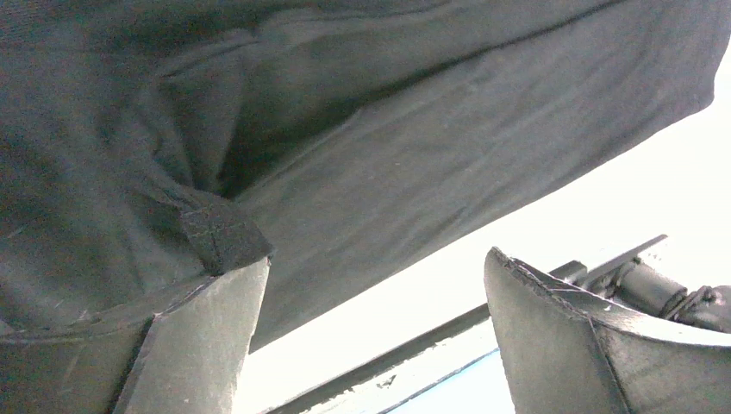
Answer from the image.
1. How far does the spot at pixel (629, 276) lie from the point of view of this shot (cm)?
It's about 44.7 cm away.
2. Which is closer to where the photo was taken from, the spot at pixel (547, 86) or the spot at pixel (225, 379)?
It's the spot at pixel (225, 379).
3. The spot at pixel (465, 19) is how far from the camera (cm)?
That's 18.8 cm.
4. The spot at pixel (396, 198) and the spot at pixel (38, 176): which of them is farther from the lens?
The spot at pixel (396, 198), it's more distant.
